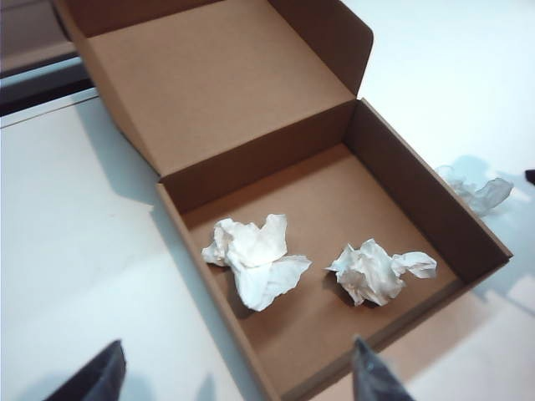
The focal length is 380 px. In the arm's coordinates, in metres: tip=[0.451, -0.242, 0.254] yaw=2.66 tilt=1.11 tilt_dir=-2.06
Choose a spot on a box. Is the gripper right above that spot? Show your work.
Box: pixel (231, 92)
Where the gripper would land: below the image
Gap right in the image ≈ -0.029 m
Gap up in the image ≈ 0.254 m
Image right, in the arm's axes = (cos(yaw), sin(yaw)) = (cos(2.66), sin(2.66)) = (-0.886, 0.463)
Image up, in the arm's axes = (-sin(yaw), cos(yaw)) = (-0.463, -0.886)
Move = gap right × image right + gap up × image up = -0.029 × (-0.886, 0.463) + 0.254 × (-0.463, -0.886) = (-0.092, -0.238) m
Target = tip + move = (0.451, -0.242) + (-0.092, -0.238) = (0.359, -0.480) m
Length of the move = √((-0.092)² + (-0.238)²) = 0.255 m
Lined up (within 0.02 m)? 0.255 ≥ 0.02, so no
